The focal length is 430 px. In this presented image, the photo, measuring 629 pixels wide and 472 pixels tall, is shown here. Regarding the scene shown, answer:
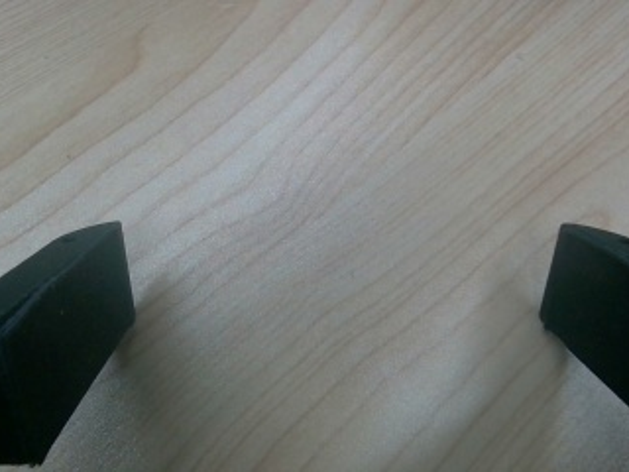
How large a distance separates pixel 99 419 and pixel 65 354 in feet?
0.128

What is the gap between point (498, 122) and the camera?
132 millimetres

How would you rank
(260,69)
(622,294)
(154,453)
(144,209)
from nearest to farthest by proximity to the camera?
(622,294) < (154,453) < (144,209) < (260,69)

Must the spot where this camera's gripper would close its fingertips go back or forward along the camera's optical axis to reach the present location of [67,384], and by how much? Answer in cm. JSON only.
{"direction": "back", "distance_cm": 4.5}

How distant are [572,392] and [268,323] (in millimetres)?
74

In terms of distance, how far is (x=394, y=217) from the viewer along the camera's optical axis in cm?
11.8

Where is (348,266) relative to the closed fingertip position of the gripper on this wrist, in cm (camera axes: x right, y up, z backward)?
(0.3, -0.6, 0.0)

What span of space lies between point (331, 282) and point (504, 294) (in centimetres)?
4.4

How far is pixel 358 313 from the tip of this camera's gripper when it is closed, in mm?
19

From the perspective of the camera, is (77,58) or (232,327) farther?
(77,58)

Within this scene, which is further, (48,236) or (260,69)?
(260,69)

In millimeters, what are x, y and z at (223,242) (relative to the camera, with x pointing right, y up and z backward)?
(-25, -2, -114)

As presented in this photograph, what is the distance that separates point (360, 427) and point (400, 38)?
122 mm

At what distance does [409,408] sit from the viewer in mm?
99

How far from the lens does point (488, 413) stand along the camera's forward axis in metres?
0.099

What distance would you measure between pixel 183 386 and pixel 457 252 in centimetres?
7.7

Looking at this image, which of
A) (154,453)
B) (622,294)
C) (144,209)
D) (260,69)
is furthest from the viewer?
(260,69)

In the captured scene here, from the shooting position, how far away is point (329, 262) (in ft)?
0.369

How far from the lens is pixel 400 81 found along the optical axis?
13.7 cm

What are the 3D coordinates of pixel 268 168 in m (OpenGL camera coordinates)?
(-0.013, 0.020, -0.123)

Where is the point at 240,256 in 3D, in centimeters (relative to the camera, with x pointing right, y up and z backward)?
(-2.0, -0.5, -11.3)

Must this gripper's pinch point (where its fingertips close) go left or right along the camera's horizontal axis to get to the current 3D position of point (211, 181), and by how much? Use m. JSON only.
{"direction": "left", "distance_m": 0.036}

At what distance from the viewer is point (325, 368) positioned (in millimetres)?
102

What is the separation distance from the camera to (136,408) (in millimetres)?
98

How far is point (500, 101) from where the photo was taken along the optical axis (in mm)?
135

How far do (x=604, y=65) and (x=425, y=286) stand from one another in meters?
0.101
